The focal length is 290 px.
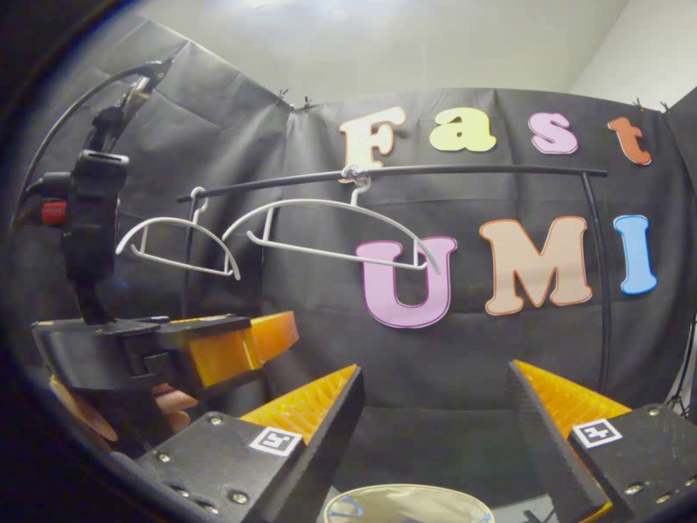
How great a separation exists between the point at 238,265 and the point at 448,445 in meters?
0.855

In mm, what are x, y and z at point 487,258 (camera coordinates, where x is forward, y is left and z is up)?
(711, -388, 8)

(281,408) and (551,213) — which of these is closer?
(281,408)

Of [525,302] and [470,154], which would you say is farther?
[470,154]

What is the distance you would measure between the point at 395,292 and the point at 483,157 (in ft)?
1.924

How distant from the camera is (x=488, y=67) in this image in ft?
3.372

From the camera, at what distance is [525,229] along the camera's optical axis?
2.232 ft

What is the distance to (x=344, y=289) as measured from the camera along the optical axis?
0.824 meters

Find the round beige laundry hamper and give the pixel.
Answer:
(409, 506)

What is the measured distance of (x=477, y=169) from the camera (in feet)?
1.456

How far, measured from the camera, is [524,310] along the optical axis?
25.50 inches

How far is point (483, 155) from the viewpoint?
0.792 metres

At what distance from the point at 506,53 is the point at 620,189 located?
107.3cm

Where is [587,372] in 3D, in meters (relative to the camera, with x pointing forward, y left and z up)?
(0.523, -0.659, -0.394)

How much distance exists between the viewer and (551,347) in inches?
23.34

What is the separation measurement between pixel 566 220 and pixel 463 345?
0.532 meters

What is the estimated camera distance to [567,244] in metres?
0.619

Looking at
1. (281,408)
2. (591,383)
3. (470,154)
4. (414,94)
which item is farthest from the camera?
(414,94)
